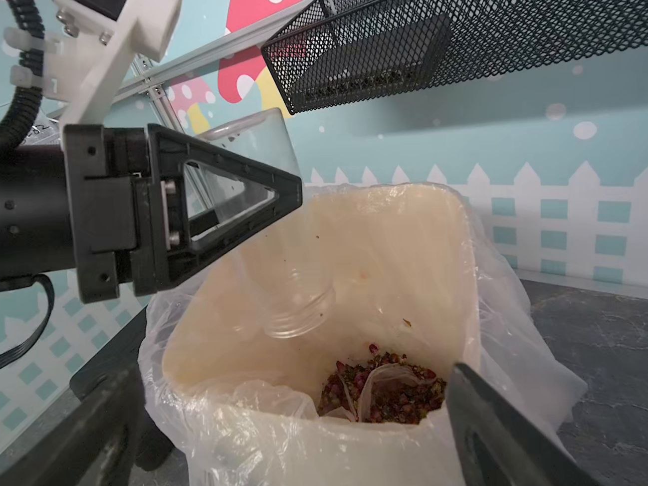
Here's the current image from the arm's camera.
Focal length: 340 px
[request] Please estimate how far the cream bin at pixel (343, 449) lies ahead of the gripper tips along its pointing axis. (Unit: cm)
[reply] About 2.4 centimetres.
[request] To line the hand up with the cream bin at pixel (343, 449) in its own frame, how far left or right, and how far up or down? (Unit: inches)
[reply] 0.8 inches right; 2.7 inches down.
